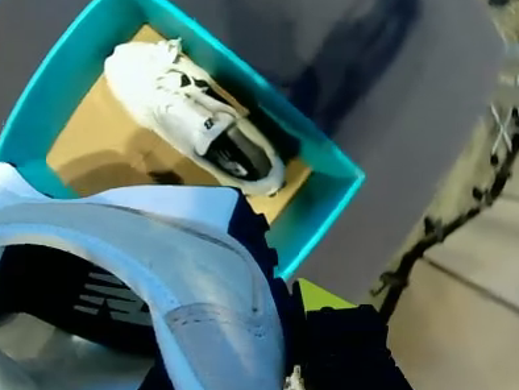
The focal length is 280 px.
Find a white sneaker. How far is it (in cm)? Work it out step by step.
Pixel: (165, 91)
Endpoints: (170, 143), (220, 98)
Apparent size = sqrt((220 - 170)^2 + (143 - 98)^2) = 67 px
True size ≈ 7.6 cm
Depth = focal length * true size / apparent size = 280 * 7.6 / 67 = 31.8 cm
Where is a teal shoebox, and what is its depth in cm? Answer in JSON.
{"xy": [127, 8], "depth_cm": 28.2}
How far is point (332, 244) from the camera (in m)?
0.454
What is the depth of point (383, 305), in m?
1.393
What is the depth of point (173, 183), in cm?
38.8
